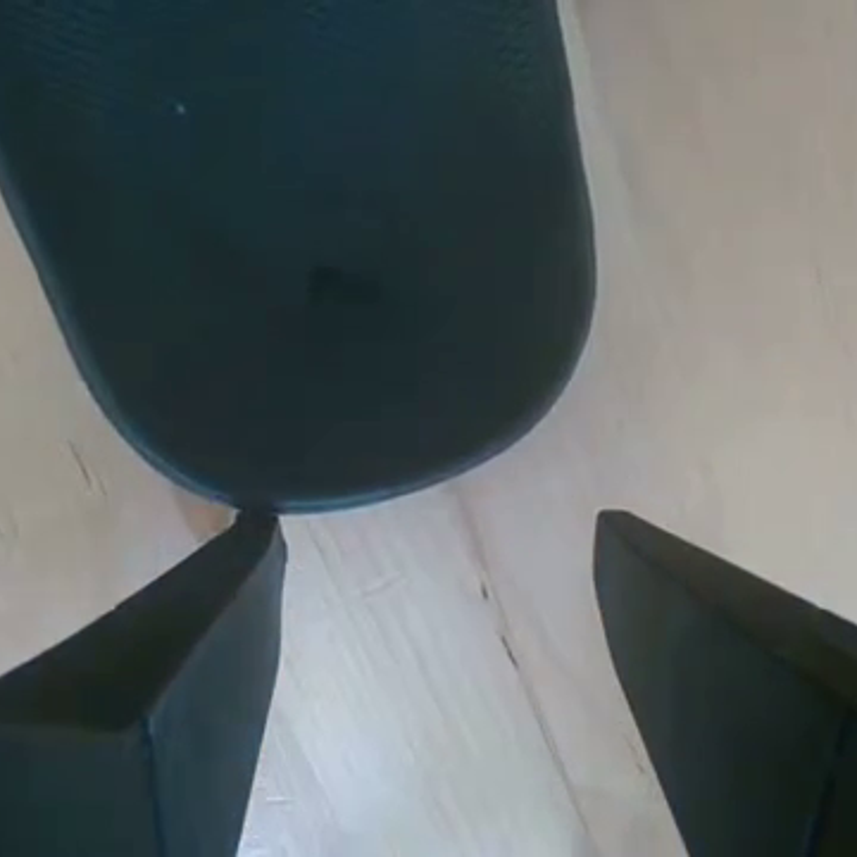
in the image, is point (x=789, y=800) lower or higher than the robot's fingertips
Lower.
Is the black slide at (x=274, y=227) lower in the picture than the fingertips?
No.
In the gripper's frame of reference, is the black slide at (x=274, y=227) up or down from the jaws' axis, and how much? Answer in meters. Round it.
Up by 0.04 m.
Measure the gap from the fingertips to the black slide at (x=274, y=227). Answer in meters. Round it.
Approximately 0.06 m.
